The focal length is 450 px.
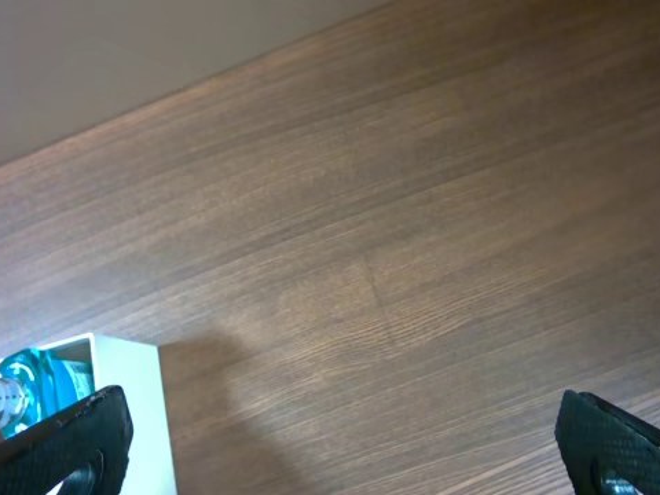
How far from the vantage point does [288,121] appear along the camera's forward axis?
0.51 m

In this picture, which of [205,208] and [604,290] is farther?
[205,208]

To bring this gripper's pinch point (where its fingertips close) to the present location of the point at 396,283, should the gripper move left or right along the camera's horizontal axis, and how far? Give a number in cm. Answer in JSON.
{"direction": "right", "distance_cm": 6.1}

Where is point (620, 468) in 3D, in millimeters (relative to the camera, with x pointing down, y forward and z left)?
(38, 73, -50)

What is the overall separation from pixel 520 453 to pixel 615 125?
346 mm

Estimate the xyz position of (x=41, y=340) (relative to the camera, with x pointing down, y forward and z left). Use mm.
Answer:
(96, 473, 296)

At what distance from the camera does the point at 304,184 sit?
0.49 meters

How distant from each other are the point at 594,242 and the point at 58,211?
577 mm

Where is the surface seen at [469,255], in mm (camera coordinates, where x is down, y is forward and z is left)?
(8, 434, -138)

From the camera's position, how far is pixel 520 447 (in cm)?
37.4

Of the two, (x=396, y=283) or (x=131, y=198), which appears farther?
(x=131, y=198)

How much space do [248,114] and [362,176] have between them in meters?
0.16

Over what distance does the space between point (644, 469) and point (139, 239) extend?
0.50m

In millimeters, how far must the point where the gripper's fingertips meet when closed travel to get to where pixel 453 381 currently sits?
334

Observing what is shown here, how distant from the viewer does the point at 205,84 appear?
0.55 m

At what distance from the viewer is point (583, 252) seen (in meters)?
0.42

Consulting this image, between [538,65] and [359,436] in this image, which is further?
[538,65]

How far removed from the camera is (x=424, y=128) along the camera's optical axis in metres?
0.49

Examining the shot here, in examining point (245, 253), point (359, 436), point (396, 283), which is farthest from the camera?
point (245, 253)

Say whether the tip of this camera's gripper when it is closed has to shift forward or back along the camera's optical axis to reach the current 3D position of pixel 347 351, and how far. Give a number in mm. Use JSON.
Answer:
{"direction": "forward", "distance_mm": 328}

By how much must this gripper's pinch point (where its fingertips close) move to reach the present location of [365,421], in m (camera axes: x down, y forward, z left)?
(0.122, 0.305, -0.027)

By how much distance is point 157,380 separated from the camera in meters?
0.43

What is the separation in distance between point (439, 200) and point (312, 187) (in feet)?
0.44

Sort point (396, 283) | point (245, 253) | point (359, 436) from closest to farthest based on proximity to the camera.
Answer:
point (359, 436) < point (396, 283) < point (245, 253)

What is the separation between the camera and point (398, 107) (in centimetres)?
49.9

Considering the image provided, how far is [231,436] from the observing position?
0.41 metres

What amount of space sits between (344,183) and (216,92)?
0.20 metres
